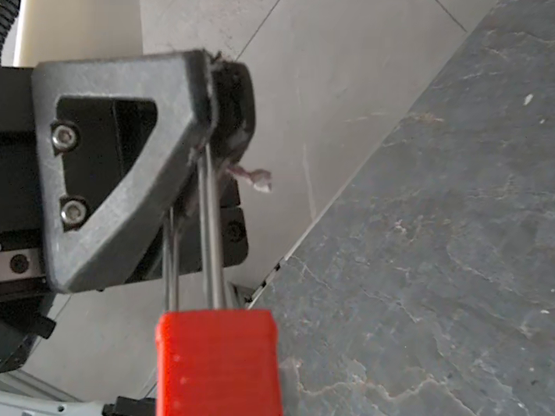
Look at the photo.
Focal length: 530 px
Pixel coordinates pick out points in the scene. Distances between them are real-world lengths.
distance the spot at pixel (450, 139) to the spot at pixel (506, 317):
20.0 centimetres
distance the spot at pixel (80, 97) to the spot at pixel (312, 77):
54.0 centimetres
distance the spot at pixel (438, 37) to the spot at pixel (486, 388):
45.1 centimetres
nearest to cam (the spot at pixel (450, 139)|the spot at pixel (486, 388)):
The spot at pixel (486, 388)
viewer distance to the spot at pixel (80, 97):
14.7 centimetres
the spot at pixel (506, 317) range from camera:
37.9 centimetres
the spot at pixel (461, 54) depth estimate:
59.0 centimetres
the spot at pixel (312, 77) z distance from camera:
66.4 centimetres
